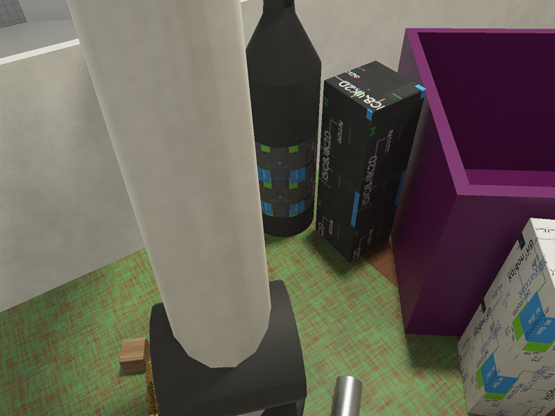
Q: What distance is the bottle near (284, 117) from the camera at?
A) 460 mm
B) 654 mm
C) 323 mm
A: A)
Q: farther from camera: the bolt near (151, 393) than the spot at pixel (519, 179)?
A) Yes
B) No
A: B)
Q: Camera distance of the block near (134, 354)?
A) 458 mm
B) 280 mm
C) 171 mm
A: A)
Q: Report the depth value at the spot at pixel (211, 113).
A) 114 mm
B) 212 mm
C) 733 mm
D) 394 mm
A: B)
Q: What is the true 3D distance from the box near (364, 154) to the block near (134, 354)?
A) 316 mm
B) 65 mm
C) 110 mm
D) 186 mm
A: A)
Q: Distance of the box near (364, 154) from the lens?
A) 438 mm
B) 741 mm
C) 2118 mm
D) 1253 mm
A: A)
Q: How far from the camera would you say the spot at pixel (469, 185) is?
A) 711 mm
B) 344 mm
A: B)
